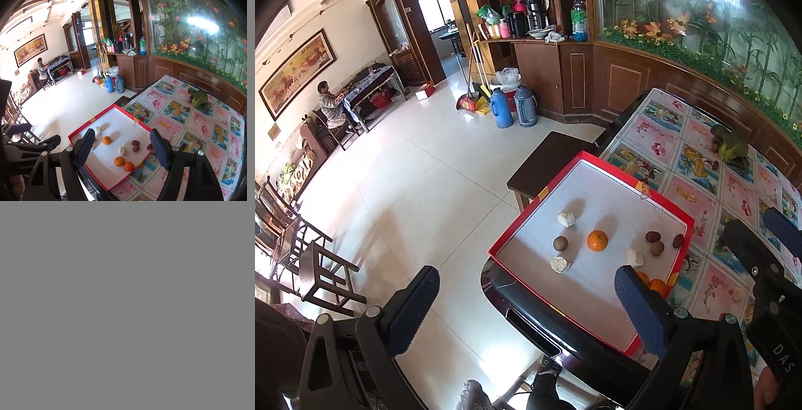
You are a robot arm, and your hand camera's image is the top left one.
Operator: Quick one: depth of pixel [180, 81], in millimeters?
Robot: approximately 602 mm
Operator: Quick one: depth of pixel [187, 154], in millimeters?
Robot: approximately 67 mm
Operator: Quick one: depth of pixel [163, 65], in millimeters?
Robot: approximately 1264 mm
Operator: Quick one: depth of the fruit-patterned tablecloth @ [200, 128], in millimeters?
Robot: approximately 317 mm
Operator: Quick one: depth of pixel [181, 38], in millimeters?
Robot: approximately 857 mm
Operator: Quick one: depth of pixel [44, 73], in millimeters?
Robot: approximately 2364 mm
